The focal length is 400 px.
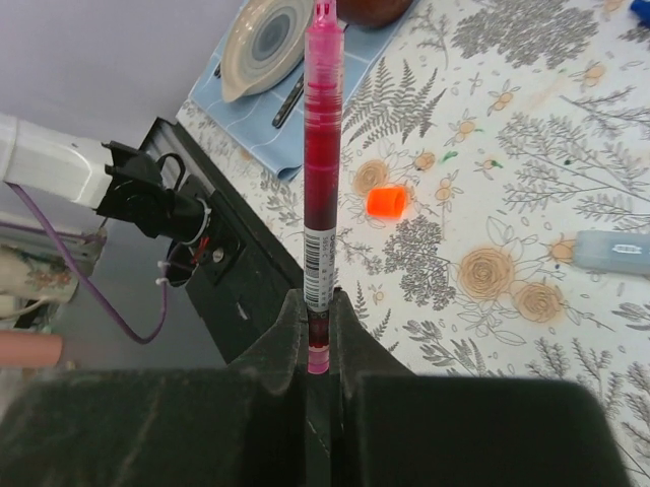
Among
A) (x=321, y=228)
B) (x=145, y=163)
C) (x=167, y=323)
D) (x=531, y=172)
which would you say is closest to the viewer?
(x=321, y=228)

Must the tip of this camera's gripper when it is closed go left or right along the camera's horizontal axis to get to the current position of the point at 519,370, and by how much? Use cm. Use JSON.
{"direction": "right", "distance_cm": 13.1}

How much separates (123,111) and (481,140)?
63.1cm

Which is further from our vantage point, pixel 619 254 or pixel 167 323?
pixel 167 323

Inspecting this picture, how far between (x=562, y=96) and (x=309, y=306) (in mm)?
279

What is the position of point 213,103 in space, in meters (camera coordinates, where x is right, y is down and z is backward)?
(-0.169, -0.218, -0.602)

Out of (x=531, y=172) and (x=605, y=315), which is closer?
(x=605, y=315)

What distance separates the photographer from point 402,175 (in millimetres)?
365

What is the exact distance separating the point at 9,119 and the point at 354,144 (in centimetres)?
32.6

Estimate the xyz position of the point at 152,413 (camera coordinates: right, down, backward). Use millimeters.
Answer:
(-14, 14, -32)

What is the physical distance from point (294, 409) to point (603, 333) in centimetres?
25.9

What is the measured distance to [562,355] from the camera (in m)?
0.251

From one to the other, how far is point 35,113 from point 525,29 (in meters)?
0.699

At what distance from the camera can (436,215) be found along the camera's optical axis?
0.333 meters

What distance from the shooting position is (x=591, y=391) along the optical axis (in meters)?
0.237

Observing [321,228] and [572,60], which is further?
[572,60]

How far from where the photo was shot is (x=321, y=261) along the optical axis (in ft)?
0.391

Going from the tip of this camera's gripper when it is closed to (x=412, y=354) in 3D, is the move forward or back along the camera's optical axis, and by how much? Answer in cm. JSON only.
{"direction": "forward", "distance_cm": 16.4}

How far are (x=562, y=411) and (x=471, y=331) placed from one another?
276 mm

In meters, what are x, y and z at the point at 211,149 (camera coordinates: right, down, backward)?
(-0.170, -0.147, -0.594)

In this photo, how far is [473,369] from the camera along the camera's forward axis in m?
0.282

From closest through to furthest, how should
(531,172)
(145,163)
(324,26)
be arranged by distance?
(324,26)
(531,172)
(145,163)

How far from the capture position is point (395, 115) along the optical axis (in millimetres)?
389

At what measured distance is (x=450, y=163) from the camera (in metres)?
0.337

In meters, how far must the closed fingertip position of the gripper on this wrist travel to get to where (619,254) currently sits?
0.196

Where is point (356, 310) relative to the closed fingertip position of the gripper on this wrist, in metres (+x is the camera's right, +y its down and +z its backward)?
(0.030, 0.037, -0.208)

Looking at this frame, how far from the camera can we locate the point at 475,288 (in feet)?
0.973
